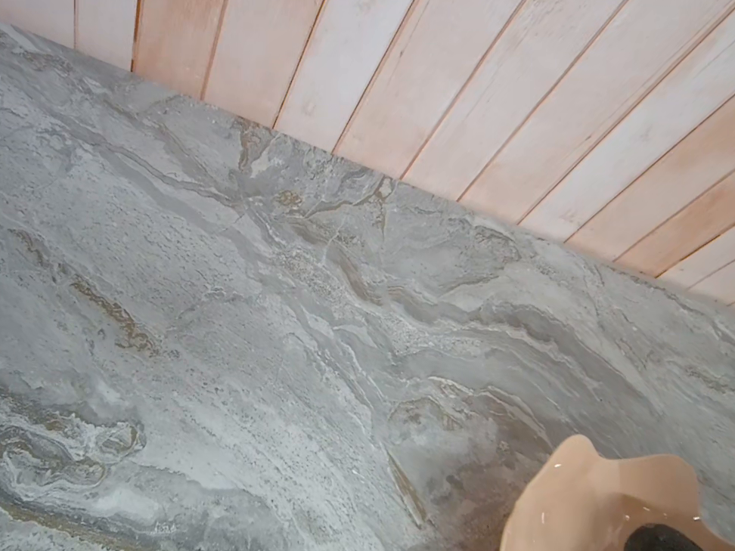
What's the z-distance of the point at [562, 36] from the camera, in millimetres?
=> 462 millimeters
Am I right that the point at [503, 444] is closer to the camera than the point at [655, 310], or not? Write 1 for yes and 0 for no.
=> 1
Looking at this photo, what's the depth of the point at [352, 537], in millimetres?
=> 316 millimeters
